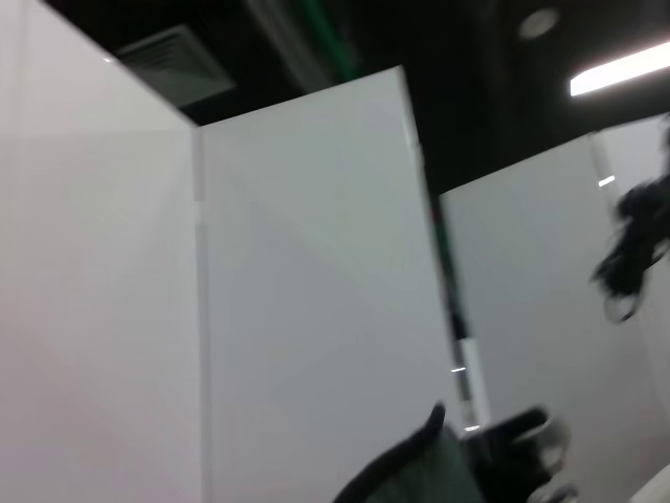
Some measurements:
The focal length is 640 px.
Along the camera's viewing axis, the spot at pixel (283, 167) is 111.2 centimetres out.
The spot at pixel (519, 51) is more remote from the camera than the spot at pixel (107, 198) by 270.1 centimetres.
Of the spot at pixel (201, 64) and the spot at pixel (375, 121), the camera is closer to the spot at pixel (375, 121).
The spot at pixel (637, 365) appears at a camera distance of 136.1 centimetres.
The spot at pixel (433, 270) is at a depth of 97.8 centimetres.
